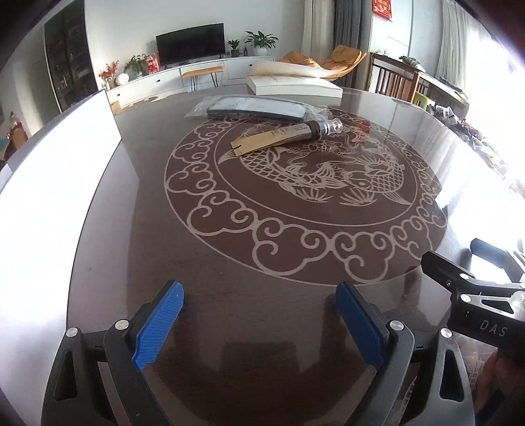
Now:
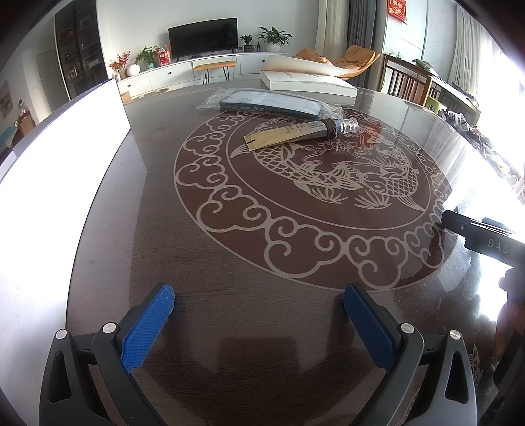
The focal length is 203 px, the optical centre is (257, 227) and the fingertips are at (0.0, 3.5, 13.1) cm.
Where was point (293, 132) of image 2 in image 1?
[278, 136]
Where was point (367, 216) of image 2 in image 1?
[352, 213]
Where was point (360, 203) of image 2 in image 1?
[345, 200]
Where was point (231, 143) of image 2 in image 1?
[219, 149]
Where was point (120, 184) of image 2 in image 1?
[113, 194]
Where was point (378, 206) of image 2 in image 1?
[363, 203]
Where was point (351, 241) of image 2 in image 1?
[337, 238]
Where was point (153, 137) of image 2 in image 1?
[143, 147]
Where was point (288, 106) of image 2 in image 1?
[274, 110]
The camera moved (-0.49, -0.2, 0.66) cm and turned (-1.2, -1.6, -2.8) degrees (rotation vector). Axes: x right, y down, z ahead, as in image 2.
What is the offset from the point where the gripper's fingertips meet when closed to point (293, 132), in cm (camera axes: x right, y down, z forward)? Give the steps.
Same point in image 1: (278, 136)
Lens distortion: small
Corrected for the turn = (278, 136) rotated by (1.2, 1.6, 2.8) degrees = (289, 132)
Parallax in x = 289 - 293 = -4 px, too small to triangulate
Estimated depth ≈ 20.2 cm
Right of the camera ≈ 3.9 cm
Down from the camera ≈ -10.4 cm
Offset = (right, down, depth) - fingertips = (3.9, -10.4, 20.2) - (0.0, 3.5, 13.1) = (3.9, -13.9, 7.1) cm
Between the fingers? no
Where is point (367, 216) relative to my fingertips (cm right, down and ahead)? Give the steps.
Same point in image 1: (352, 213)
Lens distortion: too large to triangulate
Estimated depth ≈ 15.0 cm
Right of the camera ≈ 9.1 cm
Down from the camera ≈ -0.9 cm
Offset = (right, down, depth) - fingertips = (9.1, -0.9, 15.0) - (0.0, 3.5, 13.1) = (9.1, -4.4, 1.9) cm
Between the fingers? no
